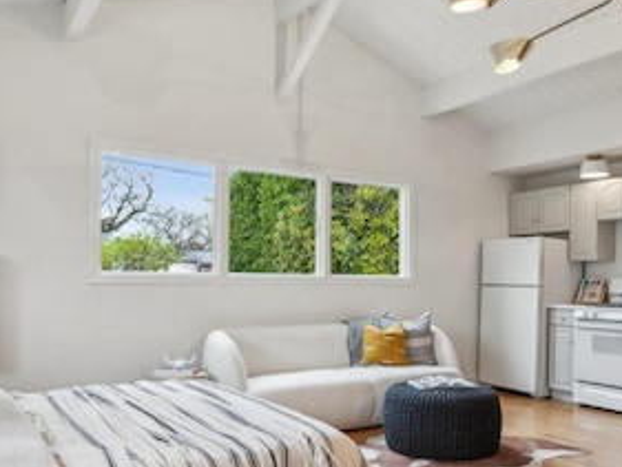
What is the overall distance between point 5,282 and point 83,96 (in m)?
1.36

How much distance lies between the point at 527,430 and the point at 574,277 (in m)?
2.08

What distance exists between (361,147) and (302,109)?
0.65 m

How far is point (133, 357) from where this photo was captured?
4569 millimetres

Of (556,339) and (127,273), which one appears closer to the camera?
(127,273)

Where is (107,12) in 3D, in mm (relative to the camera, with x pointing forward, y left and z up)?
(4656, 1404, 1523)

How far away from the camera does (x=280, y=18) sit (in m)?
5.22

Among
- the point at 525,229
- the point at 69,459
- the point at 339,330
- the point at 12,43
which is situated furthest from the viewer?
the point at 525,229

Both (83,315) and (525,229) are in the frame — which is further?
(525,229)

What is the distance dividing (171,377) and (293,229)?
1.70 metres

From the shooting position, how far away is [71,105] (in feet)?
14.7

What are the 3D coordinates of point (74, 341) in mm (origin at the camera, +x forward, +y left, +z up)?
(4376, 1604, -756)

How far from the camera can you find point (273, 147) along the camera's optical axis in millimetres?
5257

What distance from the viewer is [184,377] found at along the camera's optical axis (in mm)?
4370

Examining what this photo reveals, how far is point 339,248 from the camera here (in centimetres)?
565

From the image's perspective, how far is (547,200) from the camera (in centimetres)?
612

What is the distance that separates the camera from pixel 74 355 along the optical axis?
14.3ft

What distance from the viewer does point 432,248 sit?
6026 mm

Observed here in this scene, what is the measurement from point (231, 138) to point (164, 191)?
2.20ft

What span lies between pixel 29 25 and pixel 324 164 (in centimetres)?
237

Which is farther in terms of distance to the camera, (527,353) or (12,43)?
(527,353)

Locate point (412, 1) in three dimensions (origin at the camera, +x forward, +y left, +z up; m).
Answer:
(5.03, -0.81, 1.79)

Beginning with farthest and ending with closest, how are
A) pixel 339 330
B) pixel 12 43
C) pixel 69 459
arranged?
1. pixel 339 330
2. pixel 12 43
3. pixel 69 459
